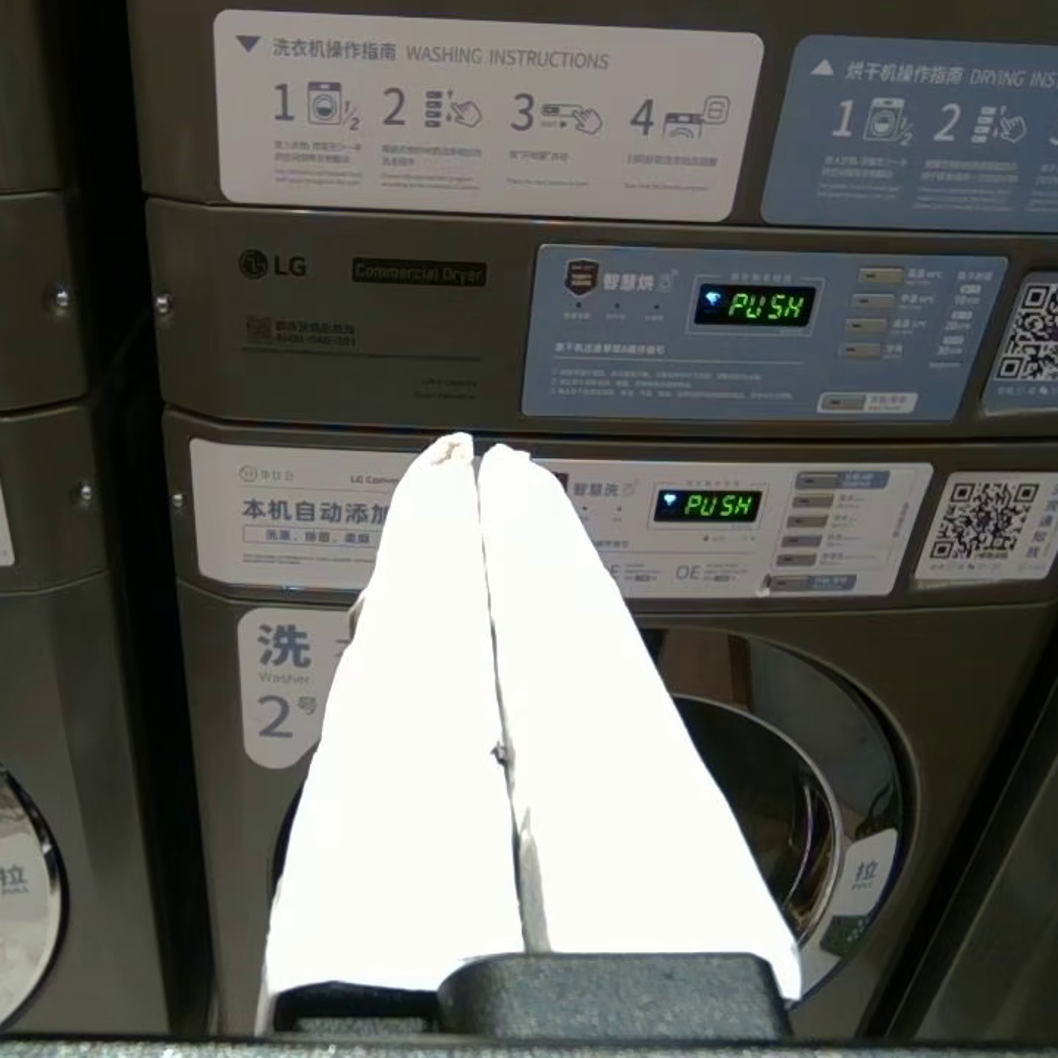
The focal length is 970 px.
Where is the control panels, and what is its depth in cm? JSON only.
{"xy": [760, 332], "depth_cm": 57.2}
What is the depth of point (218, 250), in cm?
54.8
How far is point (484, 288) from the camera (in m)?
0.56
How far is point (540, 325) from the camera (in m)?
0.57
